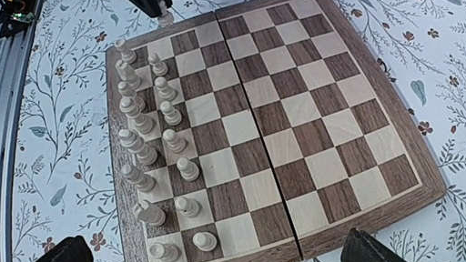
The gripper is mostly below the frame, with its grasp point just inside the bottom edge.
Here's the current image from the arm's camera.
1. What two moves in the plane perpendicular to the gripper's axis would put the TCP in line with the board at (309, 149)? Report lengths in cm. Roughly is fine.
9 cm to the right, then 6 cm down.
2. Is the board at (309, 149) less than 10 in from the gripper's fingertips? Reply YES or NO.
YES.
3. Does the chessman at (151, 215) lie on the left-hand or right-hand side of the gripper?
Left.
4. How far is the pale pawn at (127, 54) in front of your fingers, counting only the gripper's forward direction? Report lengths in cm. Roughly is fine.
27 cm.
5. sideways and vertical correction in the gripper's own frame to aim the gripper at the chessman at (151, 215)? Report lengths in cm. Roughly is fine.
5 cm to the left, then 11 cm down.
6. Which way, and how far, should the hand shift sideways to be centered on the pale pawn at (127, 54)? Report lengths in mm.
94 mm to the left.
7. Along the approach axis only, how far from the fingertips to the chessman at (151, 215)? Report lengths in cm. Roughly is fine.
12 cm.
